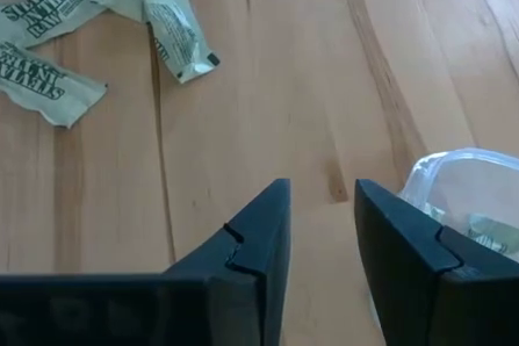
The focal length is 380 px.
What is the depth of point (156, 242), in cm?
16.1
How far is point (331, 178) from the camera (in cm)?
19.2
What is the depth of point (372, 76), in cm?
22.1
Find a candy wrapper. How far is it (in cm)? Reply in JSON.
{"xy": [58, 8], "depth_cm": 17.8}
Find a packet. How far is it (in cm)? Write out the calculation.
Location: (189, 59)
Edge pixels: (156, 40), (197, 22)
Apparent span = √((197 - 156)² + (40 - 22)²) = 45 px
True span ≈ 2.4 cm
Distance from the camera = focal length · true span / apparent span = 380 · 2.4 / 45 = 20.3 cm
